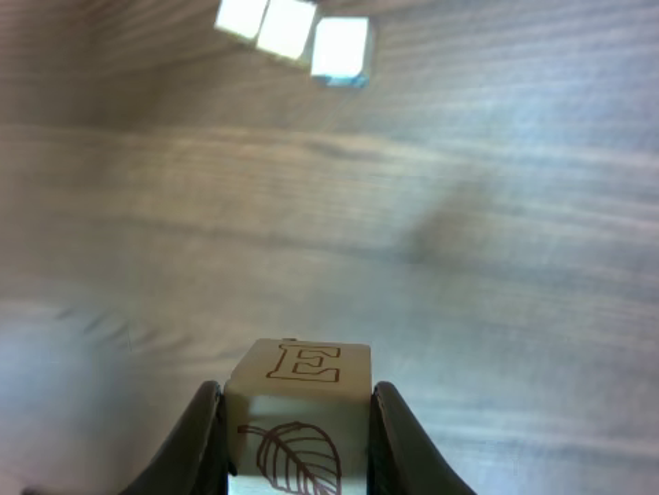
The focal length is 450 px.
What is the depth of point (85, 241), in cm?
38.6
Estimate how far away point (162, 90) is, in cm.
34.2
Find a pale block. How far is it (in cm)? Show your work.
Position in the image: (298, 384)
Edges: (228, 417), (368, 417)
Size in the image = 368 - 228 = 140 px
Physical size: about 2.5 cm
Depth = focal length * physical size / size in the image = 450 * 2.5 / 140 = 8.0 cm
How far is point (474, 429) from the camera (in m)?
0.290
